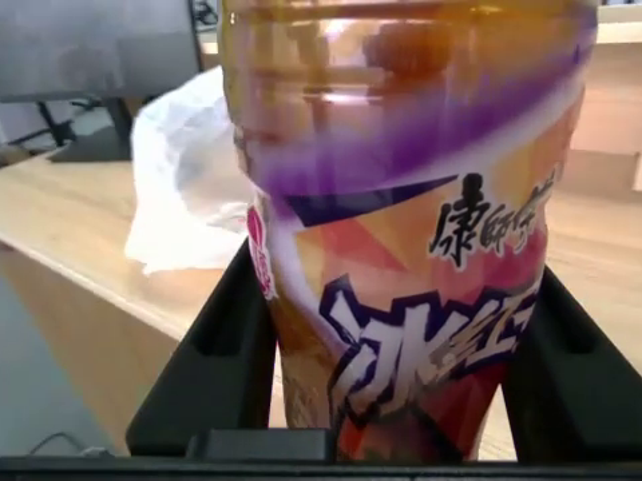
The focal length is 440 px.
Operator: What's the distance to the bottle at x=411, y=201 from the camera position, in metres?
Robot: 0.063
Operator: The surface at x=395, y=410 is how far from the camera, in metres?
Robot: 0.084
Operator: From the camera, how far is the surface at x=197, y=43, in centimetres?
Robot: 80.5
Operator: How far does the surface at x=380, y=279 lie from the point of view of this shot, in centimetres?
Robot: 7.0
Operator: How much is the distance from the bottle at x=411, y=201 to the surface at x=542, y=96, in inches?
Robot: 0.9
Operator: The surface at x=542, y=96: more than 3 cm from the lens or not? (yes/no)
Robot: Yes
